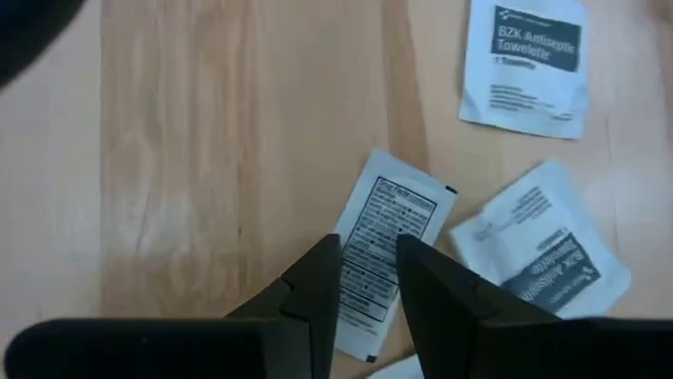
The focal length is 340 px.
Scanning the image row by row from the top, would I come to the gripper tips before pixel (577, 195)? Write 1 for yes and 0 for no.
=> 0.
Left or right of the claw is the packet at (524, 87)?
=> Right.
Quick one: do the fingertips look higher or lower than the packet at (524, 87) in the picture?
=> Lower.
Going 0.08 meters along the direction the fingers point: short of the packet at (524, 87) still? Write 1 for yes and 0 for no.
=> 0
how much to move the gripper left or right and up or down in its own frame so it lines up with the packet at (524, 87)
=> 0.058 meters to the right / 0.049 meters up.
